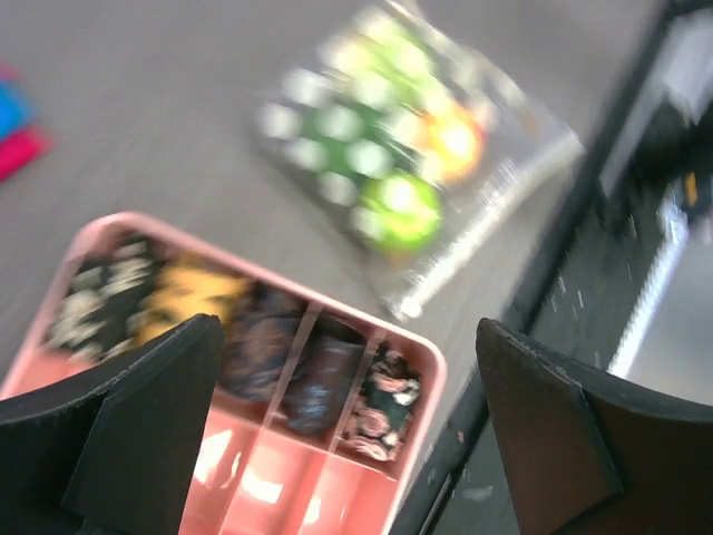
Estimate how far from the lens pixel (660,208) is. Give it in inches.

It's about 20.9 in away.

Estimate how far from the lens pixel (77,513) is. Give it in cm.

Its depth is about 7.3 cm.

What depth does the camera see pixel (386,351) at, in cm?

I'd say 37.0 cm.

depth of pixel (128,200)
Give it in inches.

Maybe 16.2 in.

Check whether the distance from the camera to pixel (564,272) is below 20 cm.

No

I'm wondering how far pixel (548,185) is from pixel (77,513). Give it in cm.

53.0 cm or so.

